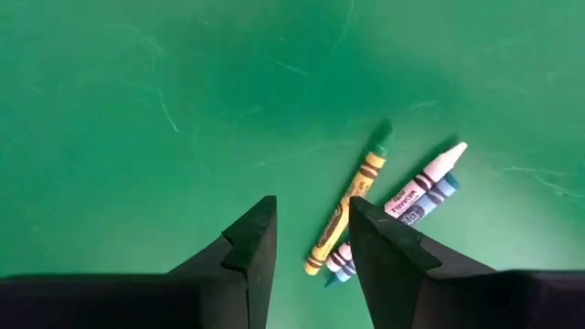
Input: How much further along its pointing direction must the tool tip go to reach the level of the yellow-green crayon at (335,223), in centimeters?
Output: 3.6 centimeters
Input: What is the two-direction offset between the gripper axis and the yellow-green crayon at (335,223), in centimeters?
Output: right by 1.1 centimeters and down by 2.7 centimeters
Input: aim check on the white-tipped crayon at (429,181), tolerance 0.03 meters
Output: no
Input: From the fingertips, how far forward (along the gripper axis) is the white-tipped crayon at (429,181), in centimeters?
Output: 3.0 centimeters
